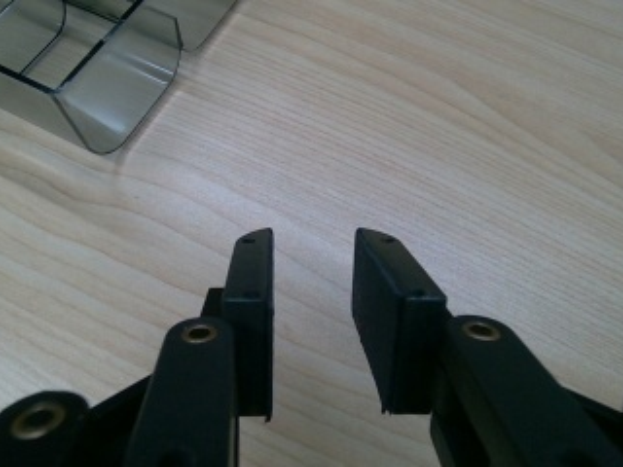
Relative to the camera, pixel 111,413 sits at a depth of 6.1 centimetres.
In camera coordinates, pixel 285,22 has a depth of 20.1 centimetres.
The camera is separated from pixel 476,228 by 17.0 centimetres.
